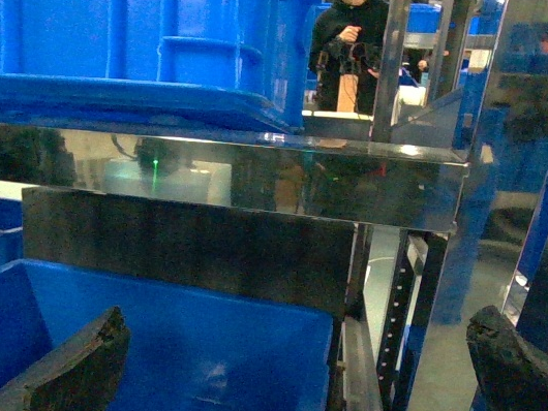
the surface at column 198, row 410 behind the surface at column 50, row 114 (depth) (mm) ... 312
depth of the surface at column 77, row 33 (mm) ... 242
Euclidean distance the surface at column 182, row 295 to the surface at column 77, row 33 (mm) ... 372
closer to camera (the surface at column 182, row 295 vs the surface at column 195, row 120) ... surface at column 195, row 120
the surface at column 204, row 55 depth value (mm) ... 226
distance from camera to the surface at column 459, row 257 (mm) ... 218
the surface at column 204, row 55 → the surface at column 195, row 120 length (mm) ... 36
